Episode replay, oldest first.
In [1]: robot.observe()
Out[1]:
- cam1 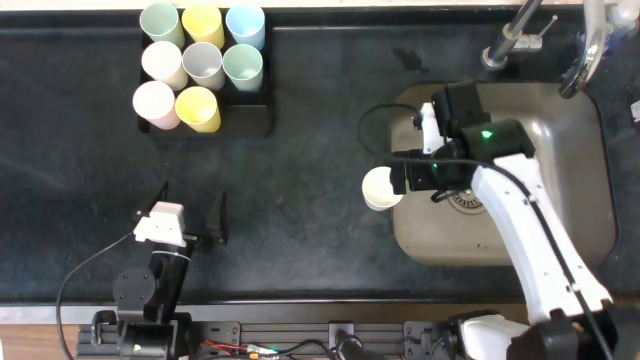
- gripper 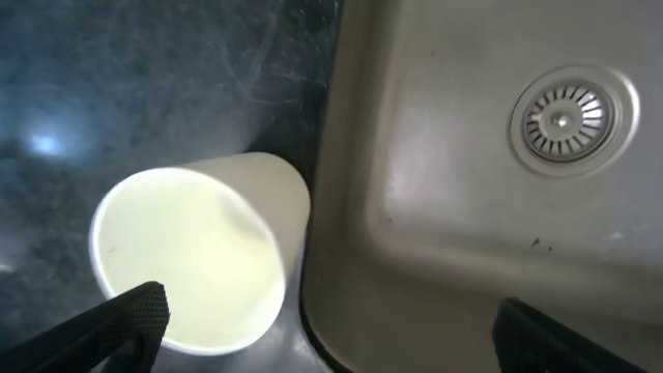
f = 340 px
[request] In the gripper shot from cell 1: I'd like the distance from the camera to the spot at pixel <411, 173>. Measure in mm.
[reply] I'd say 187 mm.
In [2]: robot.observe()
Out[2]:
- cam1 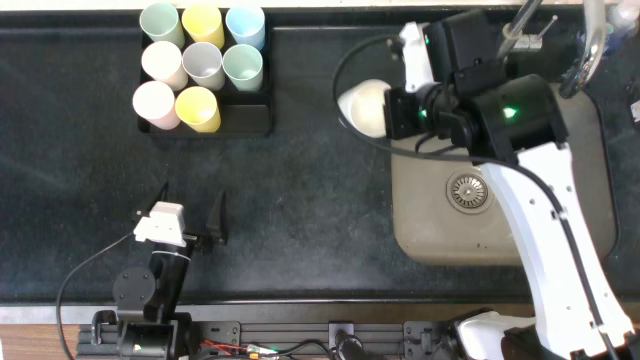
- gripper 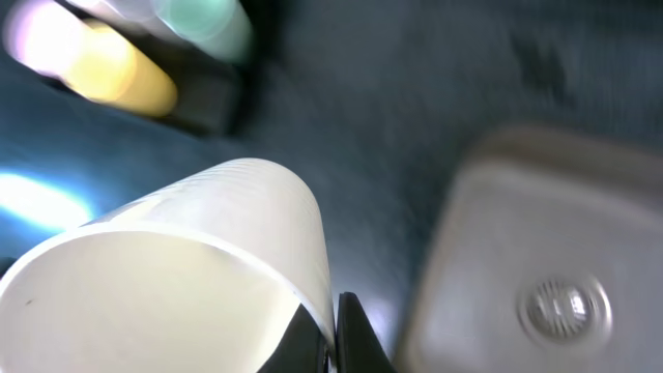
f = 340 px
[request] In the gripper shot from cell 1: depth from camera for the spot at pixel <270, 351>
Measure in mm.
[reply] Its depth is about 236 mm.
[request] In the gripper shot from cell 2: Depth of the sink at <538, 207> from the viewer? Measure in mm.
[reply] 326 mm or so.
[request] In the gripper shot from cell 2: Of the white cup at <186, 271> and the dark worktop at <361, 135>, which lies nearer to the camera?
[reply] The white cup, it seems.
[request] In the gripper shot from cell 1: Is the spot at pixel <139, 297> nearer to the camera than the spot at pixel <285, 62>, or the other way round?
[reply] The spot at pixel <139, 297>, I think.
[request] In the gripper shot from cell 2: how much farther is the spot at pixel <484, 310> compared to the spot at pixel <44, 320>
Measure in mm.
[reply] 247 mm more distance.
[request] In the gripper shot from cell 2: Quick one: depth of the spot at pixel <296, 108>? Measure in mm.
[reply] Maybe 385 mm.
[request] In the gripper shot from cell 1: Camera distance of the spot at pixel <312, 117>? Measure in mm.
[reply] The spot at pixel <312, 117> sits about 184 mm away.
